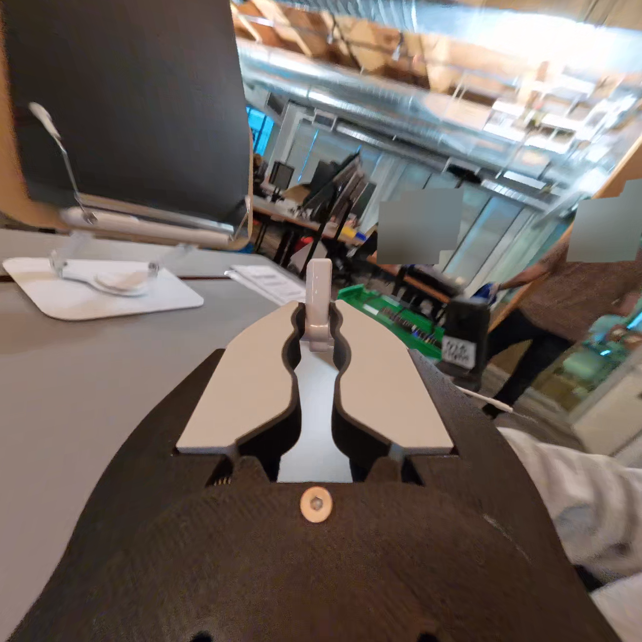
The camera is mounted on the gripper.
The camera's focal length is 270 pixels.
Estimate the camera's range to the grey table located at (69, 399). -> About 0.251 m from the camera.
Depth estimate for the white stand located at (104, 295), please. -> 0.400 m.
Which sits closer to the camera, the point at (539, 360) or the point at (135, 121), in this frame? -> The point at (135, 121) is the nearer one.
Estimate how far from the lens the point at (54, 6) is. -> Its depth is about 0.248 m.
